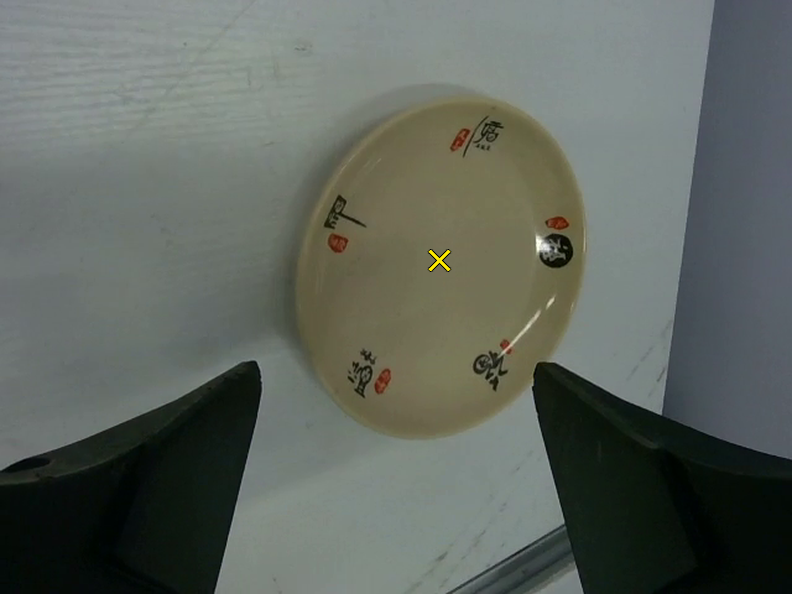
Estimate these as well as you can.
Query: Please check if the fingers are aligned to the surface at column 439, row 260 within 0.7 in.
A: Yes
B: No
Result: B
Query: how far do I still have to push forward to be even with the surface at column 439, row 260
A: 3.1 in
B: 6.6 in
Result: A
